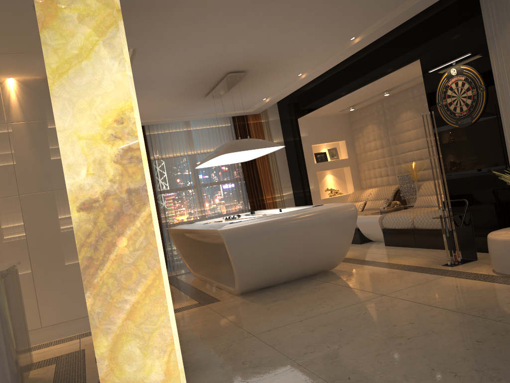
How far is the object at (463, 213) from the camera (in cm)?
464.3
